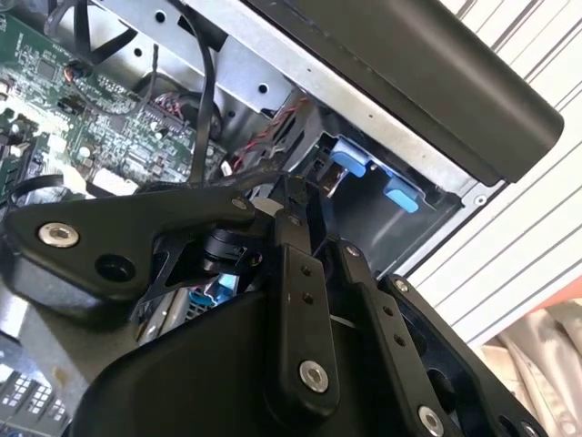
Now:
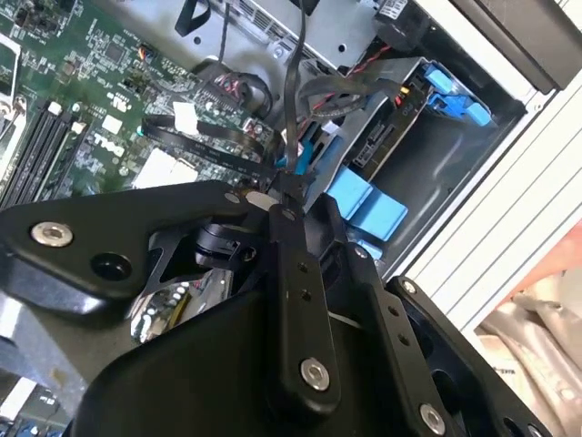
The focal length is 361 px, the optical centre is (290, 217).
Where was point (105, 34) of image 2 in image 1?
[34, 50]
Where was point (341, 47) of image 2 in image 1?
[262, 87]
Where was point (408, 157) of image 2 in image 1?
[361, 204]
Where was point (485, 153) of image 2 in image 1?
[414, 242]
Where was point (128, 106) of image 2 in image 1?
[70, 126]
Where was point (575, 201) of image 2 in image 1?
out of view
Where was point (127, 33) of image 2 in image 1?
[57, 48]
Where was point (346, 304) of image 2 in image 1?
on the gripper
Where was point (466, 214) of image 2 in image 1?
[463, 242]
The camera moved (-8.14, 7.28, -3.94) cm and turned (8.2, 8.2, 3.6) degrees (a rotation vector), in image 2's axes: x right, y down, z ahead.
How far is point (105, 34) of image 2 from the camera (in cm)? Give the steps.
Same point in image 1: (34, 50)
Lens distortion: small
Without the rotation = (34, 50) rotated by (-8.2, -8.2, -3.6) degrees = (-45, 112)
Shift in x = -45 − 105 = -150 px
Pixels from centre = -45 − 290 = -335 px
Depth = (focal length × move right − pixels from centre × move ahead) / shift = (361 × (-8.14) − (-335) × (-3.94)) / (-150) = (-2938.54 − 1319.9) / (-150) = -4258.44 / (-150) = 28.4 cm
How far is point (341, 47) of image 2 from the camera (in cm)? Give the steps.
Same point in image 1: (262, 87)
Lens distortion: small
Without the rotation = (262, 87) rotated by (-8.2, -8.2, -3.6) degrees = (205, 144)
Shift in x = 205 − 341 = -136 px
Pixels from centre = 205 − 290 = -85 px
Depth = (focal length × move right − pixels from centre × move ahead) / shift = (361 × (-8.14) − (-85) × (-3.94)) / (-136) = (-2938.54 − 334.9) / (-136) = -3273.44 / (-136) = 24.1 cm
